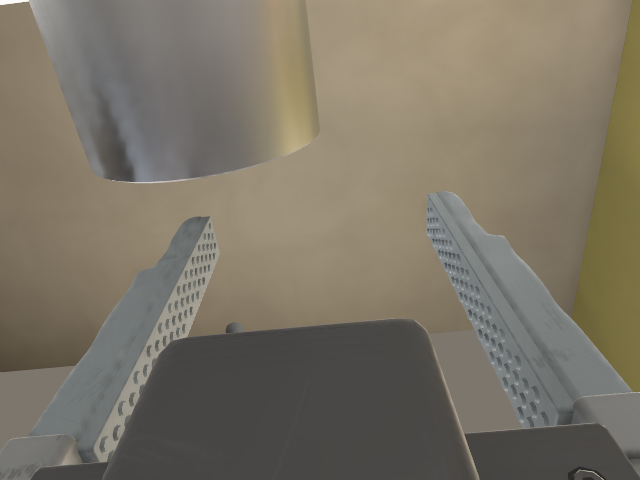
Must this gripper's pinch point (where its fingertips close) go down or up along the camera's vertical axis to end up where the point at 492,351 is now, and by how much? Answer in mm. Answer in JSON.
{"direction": "down", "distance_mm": 33}

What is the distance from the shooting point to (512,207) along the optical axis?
210.6 cm

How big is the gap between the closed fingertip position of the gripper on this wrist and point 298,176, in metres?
1.884

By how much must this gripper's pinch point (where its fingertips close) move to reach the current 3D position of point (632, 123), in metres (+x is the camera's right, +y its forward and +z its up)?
(1.069, 1.332, 0.392)

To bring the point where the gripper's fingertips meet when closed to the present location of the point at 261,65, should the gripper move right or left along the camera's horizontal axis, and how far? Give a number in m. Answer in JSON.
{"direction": "left", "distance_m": 0.020}

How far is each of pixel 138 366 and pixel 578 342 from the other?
0.304ft

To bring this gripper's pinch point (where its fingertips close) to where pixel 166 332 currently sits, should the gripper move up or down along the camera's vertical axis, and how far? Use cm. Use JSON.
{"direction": "down", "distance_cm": 3.0}

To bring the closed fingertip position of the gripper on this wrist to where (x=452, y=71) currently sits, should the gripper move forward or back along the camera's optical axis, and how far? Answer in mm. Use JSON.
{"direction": "forward", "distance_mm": 1651}

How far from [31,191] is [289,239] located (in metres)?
1.227

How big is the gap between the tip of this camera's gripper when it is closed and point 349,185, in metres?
1.902

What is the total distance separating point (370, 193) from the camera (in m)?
2.069

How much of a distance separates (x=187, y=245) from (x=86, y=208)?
2230 millimetres

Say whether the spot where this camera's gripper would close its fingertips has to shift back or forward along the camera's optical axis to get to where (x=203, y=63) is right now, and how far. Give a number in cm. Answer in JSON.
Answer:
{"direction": "back", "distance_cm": 2.5}

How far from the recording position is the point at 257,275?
2.277 metres

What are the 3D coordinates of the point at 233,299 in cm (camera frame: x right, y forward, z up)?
(-46.3, 234.6, -31.8)

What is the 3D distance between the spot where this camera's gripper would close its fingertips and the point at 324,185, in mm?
1897

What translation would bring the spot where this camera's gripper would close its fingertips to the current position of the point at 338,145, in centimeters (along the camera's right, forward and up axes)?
(8.3, 179.3, 41.6)

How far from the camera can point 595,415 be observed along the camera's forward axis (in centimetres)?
7.1

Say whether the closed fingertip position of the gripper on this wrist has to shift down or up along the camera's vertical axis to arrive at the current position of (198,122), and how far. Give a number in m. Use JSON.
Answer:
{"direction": "up", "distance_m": 0.034}

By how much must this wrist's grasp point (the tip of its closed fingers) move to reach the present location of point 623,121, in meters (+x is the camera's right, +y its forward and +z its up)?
(1.069, 1.376, 0.411)
